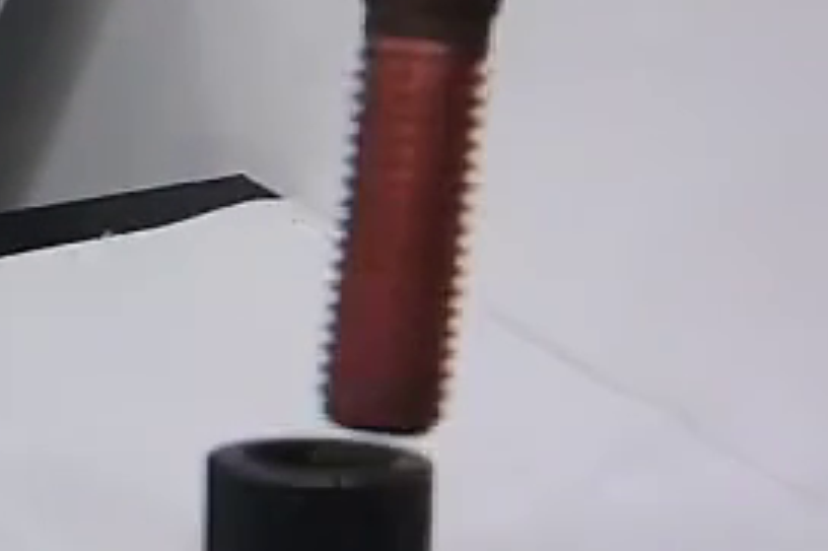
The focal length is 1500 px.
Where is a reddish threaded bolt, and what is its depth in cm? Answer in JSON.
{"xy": [397, 293], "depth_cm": 9.8}
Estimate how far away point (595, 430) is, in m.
0.759
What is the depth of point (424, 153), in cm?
9.6
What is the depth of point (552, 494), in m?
0.689
